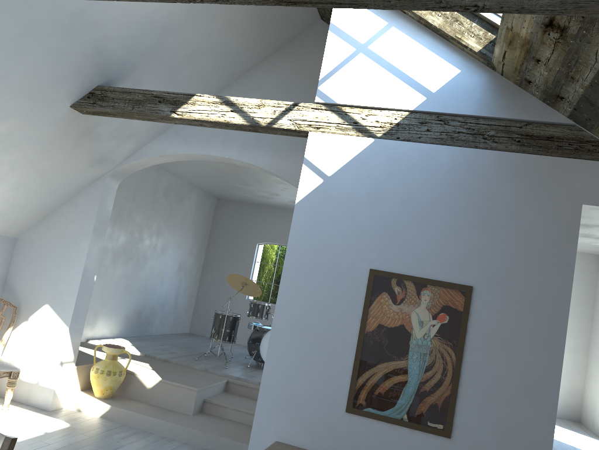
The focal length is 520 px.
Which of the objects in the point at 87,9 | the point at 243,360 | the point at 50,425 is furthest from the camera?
the point at 243,360

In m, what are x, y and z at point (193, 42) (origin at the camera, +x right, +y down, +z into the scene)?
(-1.02, -1.75, 4.98)

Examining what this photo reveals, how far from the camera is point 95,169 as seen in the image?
5905 mm

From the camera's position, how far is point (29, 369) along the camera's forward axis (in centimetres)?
592

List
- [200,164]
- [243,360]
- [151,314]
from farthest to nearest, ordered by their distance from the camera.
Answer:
[151,314] → [243,360] → [200,164]

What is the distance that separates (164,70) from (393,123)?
2.44m

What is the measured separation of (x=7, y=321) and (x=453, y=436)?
5180 mm

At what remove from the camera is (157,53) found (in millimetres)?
4849

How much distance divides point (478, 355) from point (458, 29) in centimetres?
239

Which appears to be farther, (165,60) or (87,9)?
(165,60)

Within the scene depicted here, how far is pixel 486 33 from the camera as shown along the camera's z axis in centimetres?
384

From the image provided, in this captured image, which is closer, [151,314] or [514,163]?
[514,163]

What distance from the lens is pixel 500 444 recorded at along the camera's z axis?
136 inches

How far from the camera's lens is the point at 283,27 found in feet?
18.1

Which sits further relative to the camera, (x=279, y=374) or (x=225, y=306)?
(x=225, y=306)

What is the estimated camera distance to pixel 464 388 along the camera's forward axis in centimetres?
357

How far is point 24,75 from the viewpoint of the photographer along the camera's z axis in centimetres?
427

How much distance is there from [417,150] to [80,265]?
4119 mm

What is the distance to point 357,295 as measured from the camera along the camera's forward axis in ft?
12.7

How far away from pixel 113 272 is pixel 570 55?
7.09 m

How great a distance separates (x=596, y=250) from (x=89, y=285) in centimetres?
810

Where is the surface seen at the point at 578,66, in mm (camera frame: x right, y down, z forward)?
(1663, -942, 3088)

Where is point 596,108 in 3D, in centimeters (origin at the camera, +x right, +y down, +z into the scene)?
(191, -74, 333)
